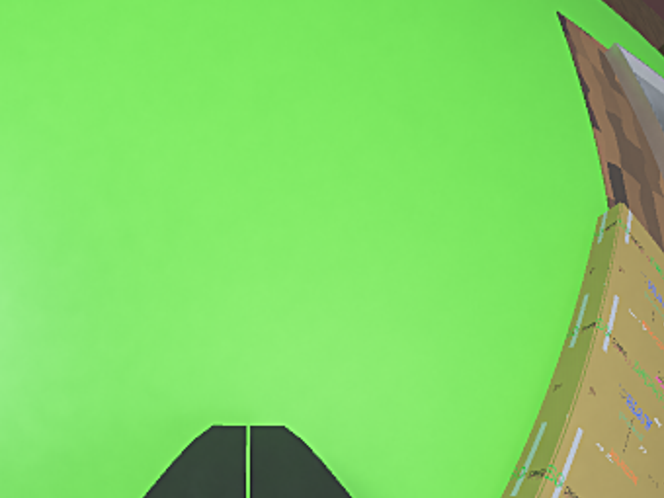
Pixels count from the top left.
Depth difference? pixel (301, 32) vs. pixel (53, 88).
6 cm
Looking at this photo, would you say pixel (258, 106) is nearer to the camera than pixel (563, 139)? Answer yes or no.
Yes
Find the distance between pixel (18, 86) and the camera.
15 cm
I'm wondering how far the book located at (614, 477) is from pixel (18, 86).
27 cm
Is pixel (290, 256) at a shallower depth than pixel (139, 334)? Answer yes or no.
No
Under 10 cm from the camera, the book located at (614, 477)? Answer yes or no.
No
